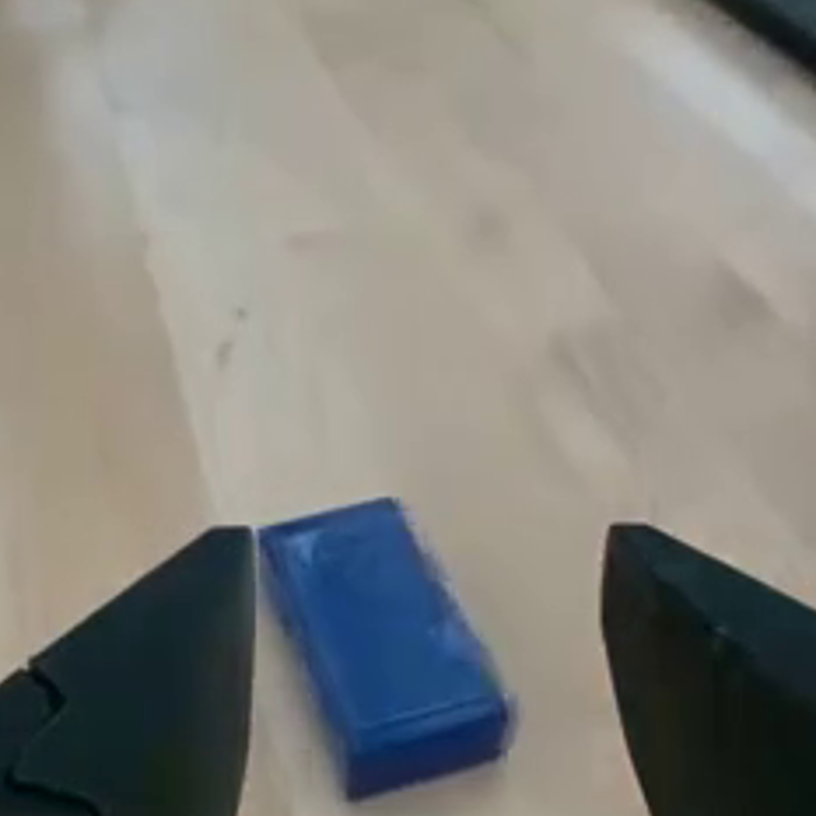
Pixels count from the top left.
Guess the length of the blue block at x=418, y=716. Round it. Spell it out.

six centimetres

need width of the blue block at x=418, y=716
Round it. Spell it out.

three centimetres

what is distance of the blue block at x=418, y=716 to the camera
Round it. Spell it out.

twenty-one centimetres

